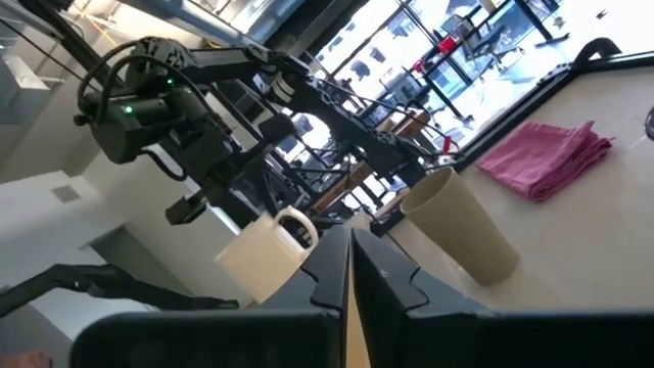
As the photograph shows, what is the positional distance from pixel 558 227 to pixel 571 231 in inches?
0.70

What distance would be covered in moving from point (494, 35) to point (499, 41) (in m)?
0.092

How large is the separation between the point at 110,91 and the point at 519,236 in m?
0.493

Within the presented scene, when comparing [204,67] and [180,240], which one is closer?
[204,67]

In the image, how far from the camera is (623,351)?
0.121ft

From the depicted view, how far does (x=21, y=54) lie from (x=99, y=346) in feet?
11.221

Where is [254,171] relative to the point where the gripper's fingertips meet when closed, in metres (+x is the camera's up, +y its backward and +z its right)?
(0.032, -0.288, -0.094)

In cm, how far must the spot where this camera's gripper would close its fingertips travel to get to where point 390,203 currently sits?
73.0

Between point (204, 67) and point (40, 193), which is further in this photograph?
point (40, 193)

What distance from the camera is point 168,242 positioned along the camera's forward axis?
13.830 feet

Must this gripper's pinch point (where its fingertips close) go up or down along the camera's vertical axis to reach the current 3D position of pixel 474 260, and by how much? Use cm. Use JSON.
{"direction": "down", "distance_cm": 7.0}

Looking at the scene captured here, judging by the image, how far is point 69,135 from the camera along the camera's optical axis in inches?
141.55

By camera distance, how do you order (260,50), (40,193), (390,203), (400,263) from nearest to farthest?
(400,263)
(260,50)
(390,203)
(40,193)

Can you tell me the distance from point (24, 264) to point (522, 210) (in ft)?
13.747

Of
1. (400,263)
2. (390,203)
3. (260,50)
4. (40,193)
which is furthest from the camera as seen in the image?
(40,193)

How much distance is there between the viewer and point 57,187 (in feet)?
12.666

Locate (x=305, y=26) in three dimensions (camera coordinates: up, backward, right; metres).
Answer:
(1.997, -4.252, -0.259)

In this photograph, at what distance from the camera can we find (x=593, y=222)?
1.133 ft

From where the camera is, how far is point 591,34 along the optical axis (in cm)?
308.6

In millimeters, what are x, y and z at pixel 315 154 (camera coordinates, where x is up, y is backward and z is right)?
(268, -3275, -98)

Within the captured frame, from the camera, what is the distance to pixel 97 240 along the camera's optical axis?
3852mm

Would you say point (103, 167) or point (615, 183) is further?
point (103, 167)

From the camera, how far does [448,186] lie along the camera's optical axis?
13.99 inches

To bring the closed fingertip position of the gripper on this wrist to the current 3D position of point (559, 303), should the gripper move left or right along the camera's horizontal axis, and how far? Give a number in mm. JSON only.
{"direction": "right", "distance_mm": 205}

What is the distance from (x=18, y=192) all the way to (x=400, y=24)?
4666 mm

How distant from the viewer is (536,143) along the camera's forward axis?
0.533 m

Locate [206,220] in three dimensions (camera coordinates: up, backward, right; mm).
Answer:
(-467, -4090, -1453)
